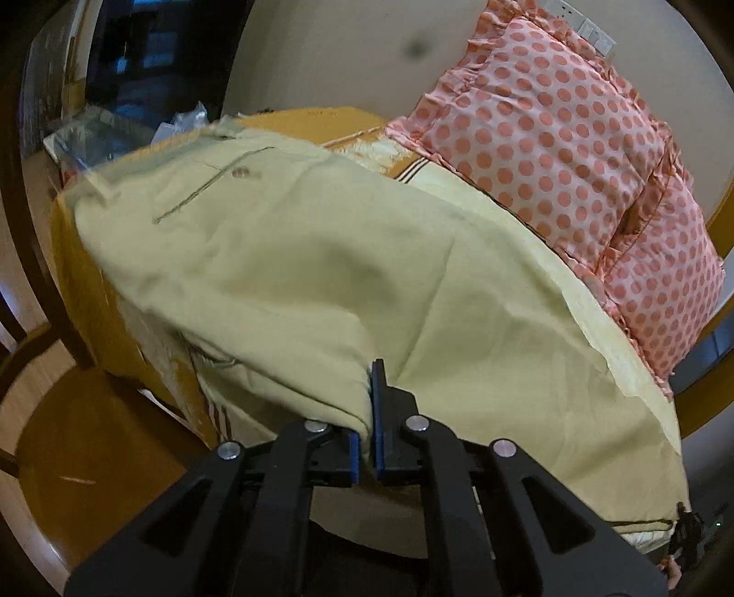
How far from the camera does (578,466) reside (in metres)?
0.14

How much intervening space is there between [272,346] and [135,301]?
0.216 feet

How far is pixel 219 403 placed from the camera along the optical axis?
0.09 meters

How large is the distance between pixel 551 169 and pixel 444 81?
266 millimetres

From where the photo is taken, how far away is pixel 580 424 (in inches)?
6.73

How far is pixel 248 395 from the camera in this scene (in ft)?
0.29

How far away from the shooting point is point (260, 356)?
3.52 inches

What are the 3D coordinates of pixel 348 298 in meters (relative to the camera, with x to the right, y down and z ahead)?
(-0.009, -0.002, 0.147)

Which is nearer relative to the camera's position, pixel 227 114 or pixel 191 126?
pixel 191 126

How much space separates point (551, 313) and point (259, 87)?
840mm

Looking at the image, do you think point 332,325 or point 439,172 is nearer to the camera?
point 332,325

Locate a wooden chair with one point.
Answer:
(78, 436)

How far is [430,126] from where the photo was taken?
443 mm

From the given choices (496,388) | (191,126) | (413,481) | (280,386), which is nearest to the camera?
(413,481)

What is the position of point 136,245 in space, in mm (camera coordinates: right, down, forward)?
(-113, -27, 102)

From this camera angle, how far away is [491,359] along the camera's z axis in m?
0.18

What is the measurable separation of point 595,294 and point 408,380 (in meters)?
0.49

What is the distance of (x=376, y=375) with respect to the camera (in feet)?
0.34
